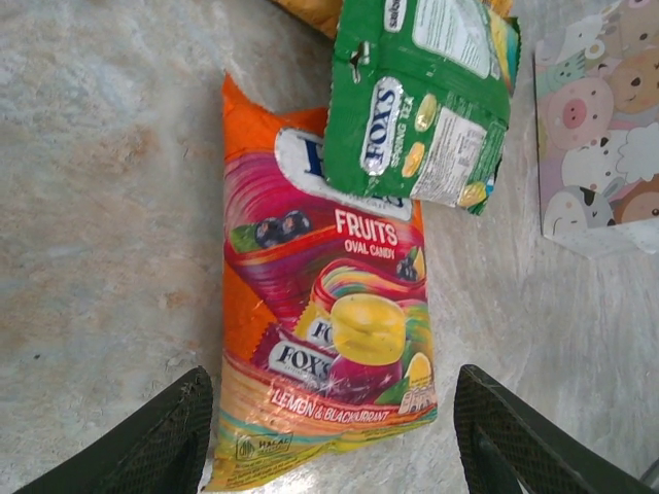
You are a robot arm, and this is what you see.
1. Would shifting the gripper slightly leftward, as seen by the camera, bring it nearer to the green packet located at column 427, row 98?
no
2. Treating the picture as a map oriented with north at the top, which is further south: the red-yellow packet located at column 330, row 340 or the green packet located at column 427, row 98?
the red-yellow packet
